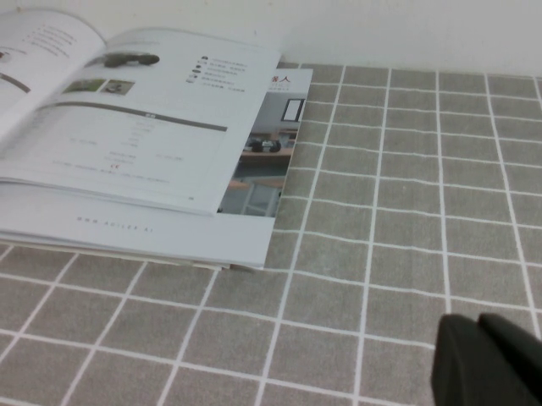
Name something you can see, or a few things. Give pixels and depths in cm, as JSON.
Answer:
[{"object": "booklet", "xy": [262, 161], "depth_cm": 41.7}]

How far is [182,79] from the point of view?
508 millimetres

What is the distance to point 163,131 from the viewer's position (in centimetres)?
43.8

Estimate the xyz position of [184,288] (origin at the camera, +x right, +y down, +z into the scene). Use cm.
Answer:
(-5.4, 4.7, 32.7)

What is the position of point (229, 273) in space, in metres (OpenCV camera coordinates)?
(-0.026, 0.039, 0.336)

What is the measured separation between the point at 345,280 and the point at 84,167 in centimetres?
21.5

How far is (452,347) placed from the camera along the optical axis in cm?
10.4

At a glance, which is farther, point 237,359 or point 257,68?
point 257,68

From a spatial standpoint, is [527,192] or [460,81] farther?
[460,81]

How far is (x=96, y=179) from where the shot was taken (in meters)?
0.384

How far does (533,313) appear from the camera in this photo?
0.311m

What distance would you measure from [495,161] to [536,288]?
14.0cm

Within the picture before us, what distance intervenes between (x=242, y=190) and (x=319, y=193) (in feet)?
0.200

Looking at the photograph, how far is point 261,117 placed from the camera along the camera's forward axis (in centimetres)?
47.1

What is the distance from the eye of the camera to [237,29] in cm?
56.9

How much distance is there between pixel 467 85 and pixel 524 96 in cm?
5.5

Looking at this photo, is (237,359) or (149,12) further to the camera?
(149,12)

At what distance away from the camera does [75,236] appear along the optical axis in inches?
13.63
